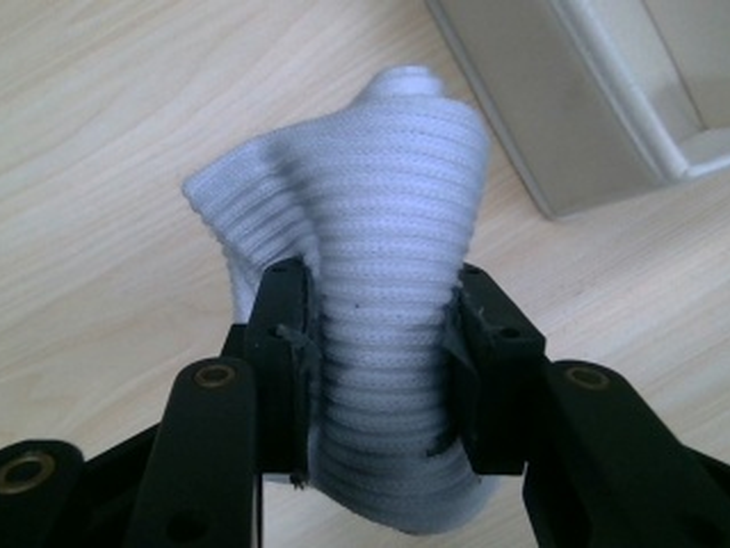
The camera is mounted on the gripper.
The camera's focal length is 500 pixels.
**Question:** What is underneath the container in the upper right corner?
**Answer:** The container is on a pale surface with a wood-grain look.

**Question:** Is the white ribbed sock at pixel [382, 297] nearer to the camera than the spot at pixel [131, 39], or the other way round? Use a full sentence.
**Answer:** Looking at the spot at pixel [131, 39] and the white ribbed sock at pixel [382, 297], the camera sits closer to the white ribbed sock at pixel [382, 297].

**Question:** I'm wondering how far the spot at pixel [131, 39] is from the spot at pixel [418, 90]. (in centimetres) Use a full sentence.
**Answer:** The actual distance between the spot at pixel [418, 90] and the spot at pixel [131, 39] is close to 23.9 centimetres.

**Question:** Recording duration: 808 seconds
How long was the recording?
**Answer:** 808 seconds

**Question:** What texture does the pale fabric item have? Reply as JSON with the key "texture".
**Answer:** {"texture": "ribbed"}

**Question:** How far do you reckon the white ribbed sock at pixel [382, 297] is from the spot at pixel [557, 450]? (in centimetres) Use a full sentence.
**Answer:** The distance separating the white ribbed sock at pixel [382, 297] and the spot at pixel [557, 450] is roughly 3.9 centimetres.

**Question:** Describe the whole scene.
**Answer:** A black two-fingered gripper is holding a pale, ribbed piece of fabric that looks like a sock. Below it is a light wood-grain surface, and part of a greyish, straight-sided container shows in the upper right corner.

